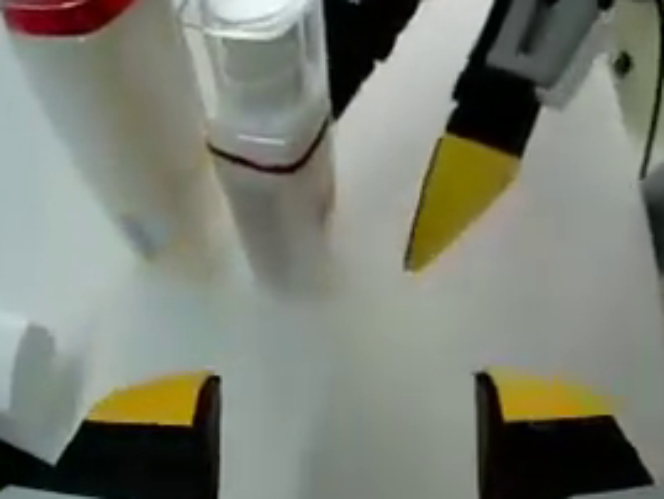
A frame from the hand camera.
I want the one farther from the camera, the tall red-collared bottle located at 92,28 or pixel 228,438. pixel 228,438
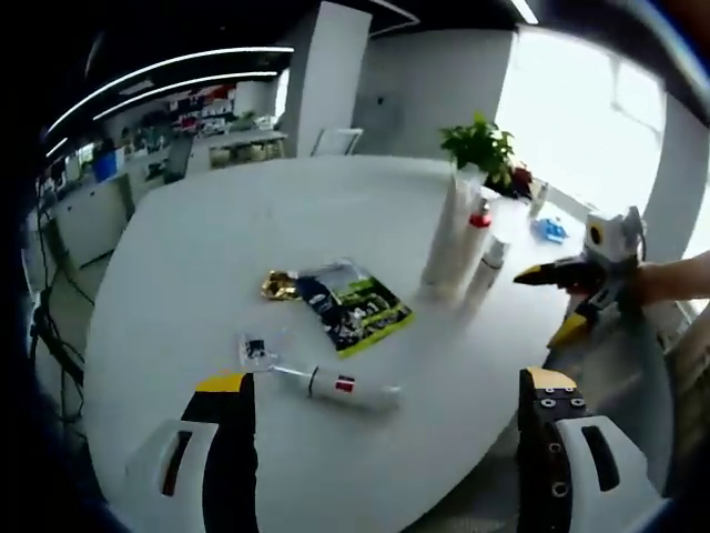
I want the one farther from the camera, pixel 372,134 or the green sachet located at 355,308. pixel 372,134
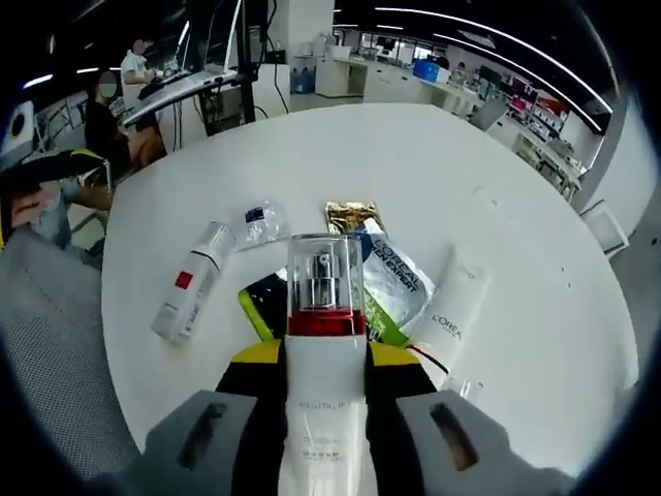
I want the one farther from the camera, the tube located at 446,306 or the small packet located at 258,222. the small packet
